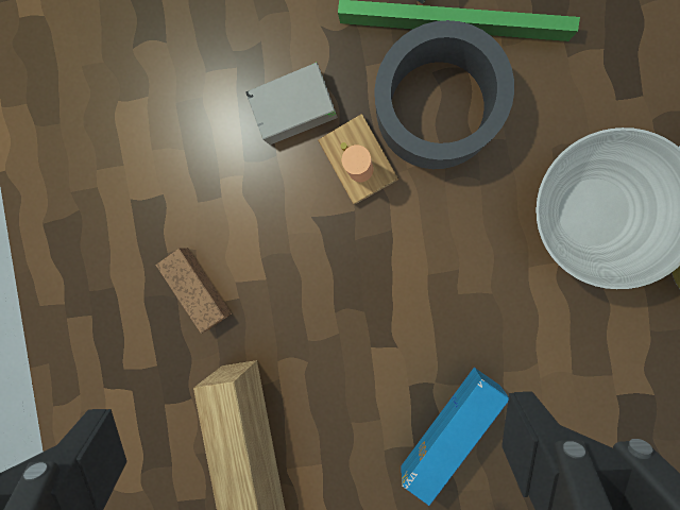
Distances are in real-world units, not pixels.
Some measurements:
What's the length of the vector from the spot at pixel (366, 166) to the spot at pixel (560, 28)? About 18.6 centimeters
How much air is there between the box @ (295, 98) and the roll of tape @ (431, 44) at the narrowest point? About 3.3 centimeters
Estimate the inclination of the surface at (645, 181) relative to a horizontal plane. About 52°
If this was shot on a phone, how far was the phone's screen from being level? About 7°
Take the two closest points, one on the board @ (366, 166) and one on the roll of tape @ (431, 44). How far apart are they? About 0.6 centimeters
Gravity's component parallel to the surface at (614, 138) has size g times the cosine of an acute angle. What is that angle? About 26°
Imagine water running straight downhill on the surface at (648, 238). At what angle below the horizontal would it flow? About 53°
